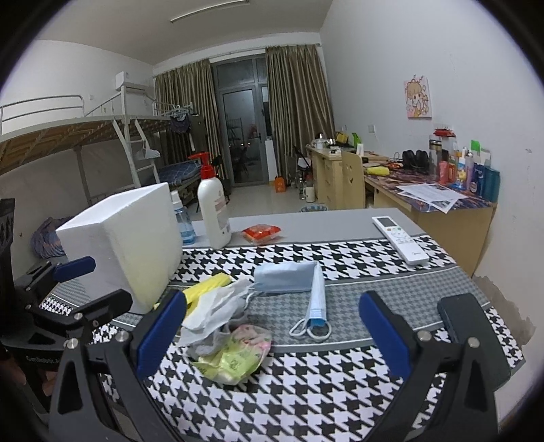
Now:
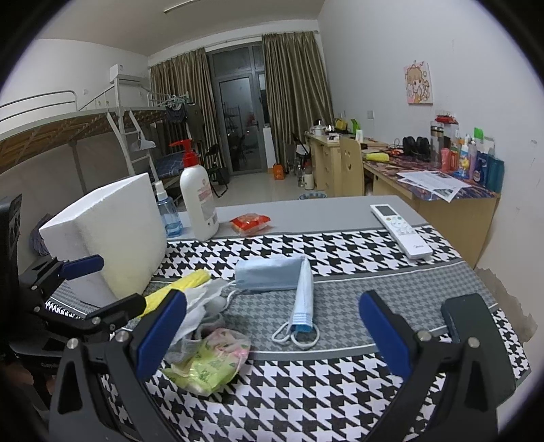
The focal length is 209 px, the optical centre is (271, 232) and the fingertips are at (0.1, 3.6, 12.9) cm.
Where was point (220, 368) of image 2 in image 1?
[247, 357]
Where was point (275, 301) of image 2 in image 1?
[290, 301]
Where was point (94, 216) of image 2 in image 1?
[120, 220]
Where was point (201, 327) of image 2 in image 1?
[229, 322]
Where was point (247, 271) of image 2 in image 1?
[264, 274]
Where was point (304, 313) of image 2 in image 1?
[319, 309]
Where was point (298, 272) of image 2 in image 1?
[311, 275]
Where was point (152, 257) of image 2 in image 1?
[170, 263]
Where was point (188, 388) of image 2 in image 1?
[217, 378]
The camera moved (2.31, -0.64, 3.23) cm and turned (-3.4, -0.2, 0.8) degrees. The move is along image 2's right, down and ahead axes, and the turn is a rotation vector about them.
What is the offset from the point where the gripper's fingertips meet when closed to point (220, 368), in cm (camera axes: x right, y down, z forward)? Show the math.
In image 1: (247, 357)
Lens distortion: too large to triangulate
Estimated depth ≈ 14.7 cm
Right of the camera ≈ -4.4 cm
Down from the camera ≈ 11.6 cm
From the fingertips = (right, down, depth) - fingertips = (-4.4, 11.6, 14.7) - (0.1, 3.6, 12.9) = (-4.5, 8.0, 1.8) cm
Between the fingers? no
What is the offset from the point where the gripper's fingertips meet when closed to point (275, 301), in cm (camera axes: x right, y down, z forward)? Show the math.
In image 1: (290, 301)
Lens distortion: small
Without the rotation = (290, 301) rotated by (3.4, 0.2, -0.8) degrees = (291, 287)
Shift in x = 291 - 275 = 16 px
Pixels from centre = 291 - 271 = 20 px
Depth = (focal length · move right - pixels from centre · move ahead) / shift = (209 · 2.31 - 20 · 3.23) / 16 = (482.79 - 64.6) / 16 = 418.19 / 16 = 26.1 cm
Right of the camera ≈ 0.5 cm
Down from the camera ≈ 9.0 cm
From the fingertips = (right, down, depth) - fingertips = (0.5, 9.0, 26.1) - (0.1, 3.6, 12.9) = (0.4, 5.4, 13.2) cm
Between the fingers? no
